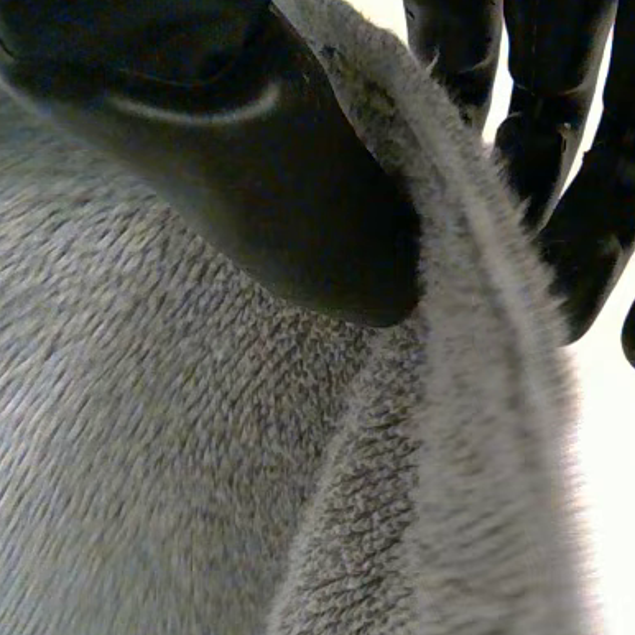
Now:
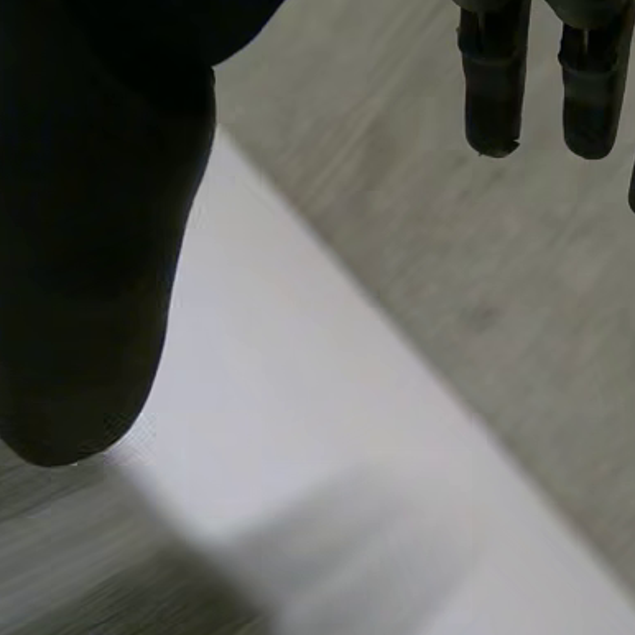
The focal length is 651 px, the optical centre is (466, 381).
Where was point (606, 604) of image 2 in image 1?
out of view
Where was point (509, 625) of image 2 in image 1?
out of view
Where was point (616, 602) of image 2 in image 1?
out of view
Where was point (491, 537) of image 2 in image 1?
out of view
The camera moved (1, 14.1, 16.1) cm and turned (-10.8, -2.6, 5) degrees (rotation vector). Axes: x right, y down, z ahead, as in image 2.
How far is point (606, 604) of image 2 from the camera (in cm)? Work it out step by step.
Same point in image 1: out of view, so can't triangulate
Depth by eye: about 53.8 cm
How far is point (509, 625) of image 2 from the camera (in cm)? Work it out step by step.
Same point in image 1: out of view, so can't triangulate
Depth by eye: about 44.7 cm
